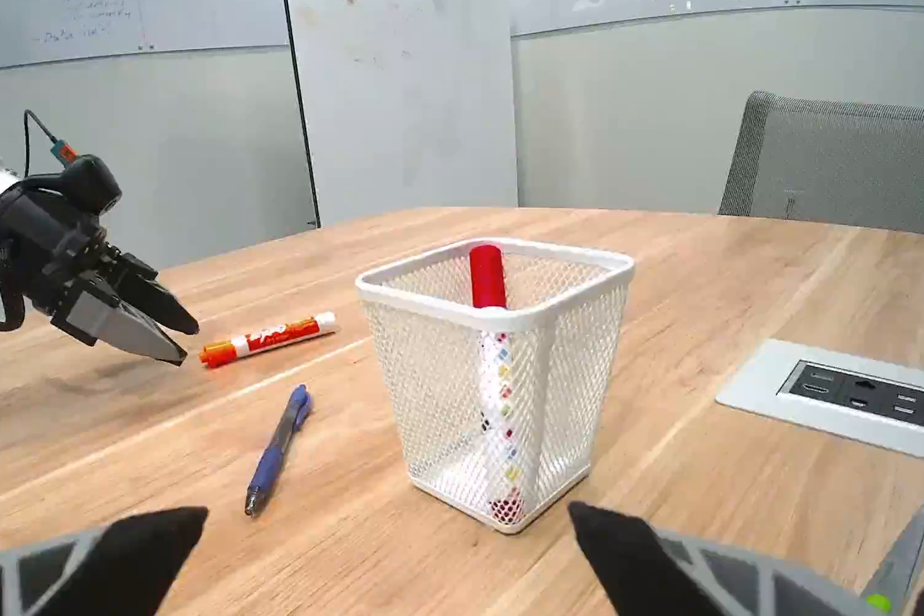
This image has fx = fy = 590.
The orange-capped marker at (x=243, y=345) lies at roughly 49.2 cm from the camera.
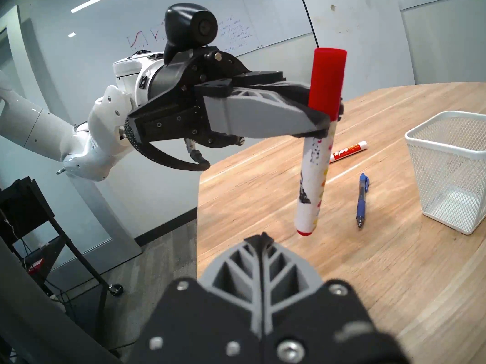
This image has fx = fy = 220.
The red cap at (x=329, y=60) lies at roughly 10.4 cm from the camera.
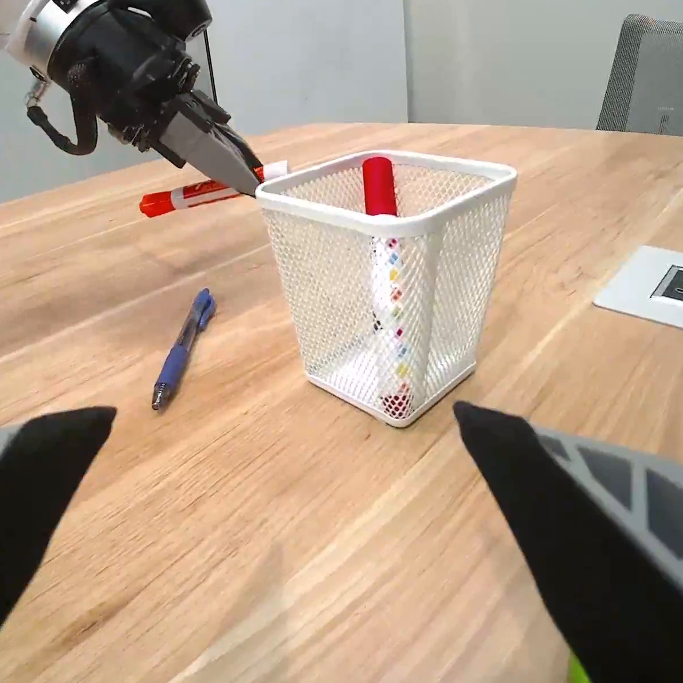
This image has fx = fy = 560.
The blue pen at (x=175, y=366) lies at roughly 31.9 cm from the camera.
